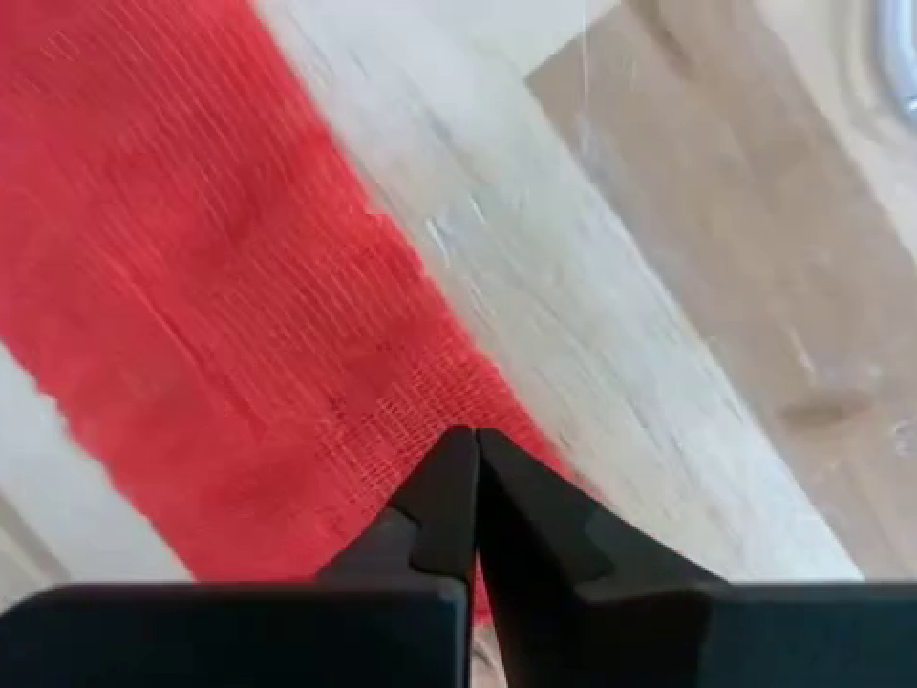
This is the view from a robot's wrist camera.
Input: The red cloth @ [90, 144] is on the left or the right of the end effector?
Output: left
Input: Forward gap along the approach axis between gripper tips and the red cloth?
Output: 0.051 m
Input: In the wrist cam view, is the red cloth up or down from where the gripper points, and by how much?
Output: up: 0.050 m
